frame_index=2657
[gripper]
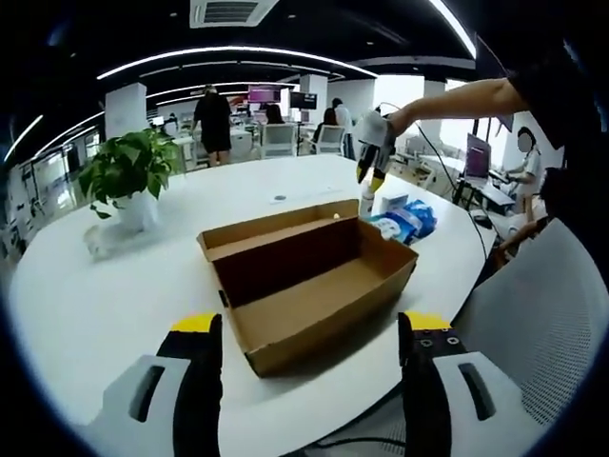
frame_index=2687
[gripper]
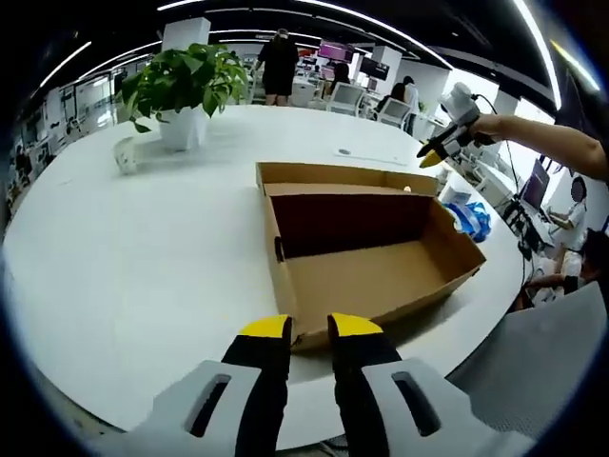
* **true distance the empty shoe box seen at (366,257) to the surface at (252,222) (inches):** 7.4
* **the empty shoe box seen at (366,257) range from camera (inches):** 11.9
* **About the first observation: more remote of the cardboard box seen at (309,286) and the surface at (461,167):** surface at (461,167)
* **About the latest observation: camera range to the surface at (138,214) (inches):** 10.6
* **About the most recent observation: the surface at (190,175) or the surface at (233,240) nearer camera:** surface at (233,240)
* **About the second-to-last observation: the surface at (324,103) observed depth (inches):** 235.8
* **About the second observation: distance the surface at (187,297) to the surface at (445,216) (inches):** 15.9
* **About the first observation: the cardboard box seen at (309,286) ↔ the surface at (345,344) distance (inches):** 5.0
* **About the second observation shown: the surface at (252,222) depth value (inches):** 12.3
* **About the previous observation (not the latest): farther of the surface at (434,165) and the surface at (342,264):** surface at (434,165)
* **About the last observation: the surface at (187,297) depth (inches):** 8.0
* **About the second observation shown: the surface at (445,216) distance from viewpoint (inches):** 11.4
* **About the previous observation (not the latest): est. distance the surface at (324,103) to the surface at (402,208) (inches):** 270.0
